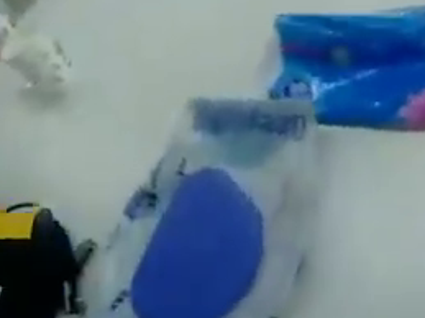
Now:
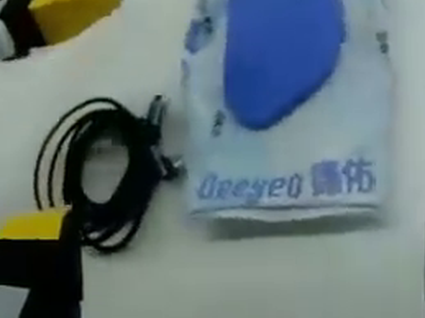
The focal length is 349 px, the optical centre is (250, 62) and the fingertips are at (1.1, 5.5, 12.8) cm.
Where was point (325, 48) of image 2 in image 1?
[224, 296]
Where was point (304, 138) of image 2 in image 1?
out of view
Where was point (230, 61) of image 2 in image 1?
[150, 252]
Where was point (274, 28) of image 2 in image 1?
[194, 249]
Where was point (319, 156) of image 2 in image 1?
out of view
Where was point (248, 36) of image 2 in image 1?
[171, 241]
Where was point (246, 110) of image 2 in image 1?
[141, 306]
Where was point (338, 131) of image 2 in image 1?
out of view
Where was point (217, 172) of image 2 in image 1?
out of view
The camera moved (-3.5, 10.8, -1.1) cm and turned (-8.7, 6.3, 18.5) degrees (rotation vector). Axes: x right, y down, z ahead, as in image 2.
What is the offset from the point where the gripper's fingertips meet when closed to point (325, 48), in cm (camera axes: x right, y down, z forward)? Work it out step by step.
Match in image 1: (224, 296)
Lens distortion: too large to triangulate
Estimated depth ≈ 17.9 cm
Right of the camera ≈ 4.0 cm
Down from the camera ≈ -0.7 cm
From the fingertips = (right, down, depth) - fingertips = (4.0, -0.7, 17.9) - (1.1, 5.5, 12.8) = (2.9, -6.2, 5.1) cm
Between the fingers? no
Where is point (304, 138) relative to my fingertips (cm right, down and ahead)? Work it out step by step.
Match in image 1: out of view, so can't triangulate
Estimated depth ≈ 16.6 cm
Right of the camera ≈ 2.7 cm
Down from the camera ≈ 3.7 cm
From the fingertips = (right, down, depth) - fingertips = (2.7, 3.7, 16.6) - (1.1, 5.5, 12.8) = (1.6, -1.8, 3.8) cm
Between the fingers? no
